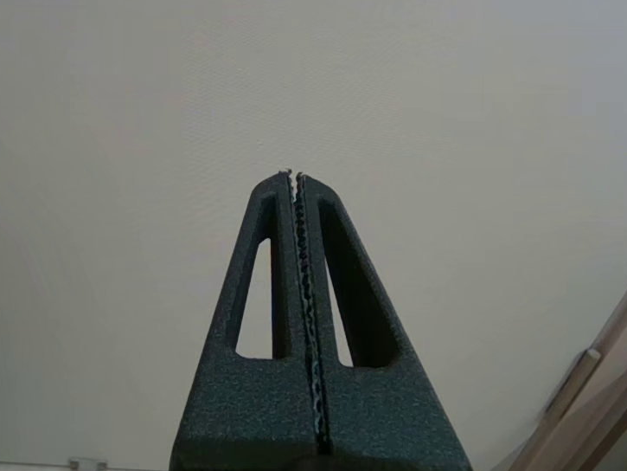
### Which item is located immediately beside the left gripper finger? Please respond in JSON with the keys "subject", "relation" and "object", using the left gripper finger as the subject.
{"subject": "left gripper finger", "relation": "next to", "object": "right gripper finger"}

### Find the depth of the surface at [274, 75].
44.8 cm

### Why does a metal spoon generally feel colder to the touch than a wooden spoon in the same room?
Metal conducts heat away from the hand more quickly than wood does.

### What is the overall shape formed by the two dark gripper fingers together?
A tapered, roughly triangular shape

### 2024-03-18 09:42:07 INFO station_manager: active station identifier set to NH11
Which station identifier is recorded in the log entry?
NH11

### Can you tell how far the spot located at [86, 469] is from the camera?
75.1 cm

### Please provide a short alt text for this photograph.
A dark robotic gripper points toward a plain, pale surface.

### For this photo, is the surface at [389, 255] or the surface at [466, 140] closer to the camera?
The surface at [466, 140]

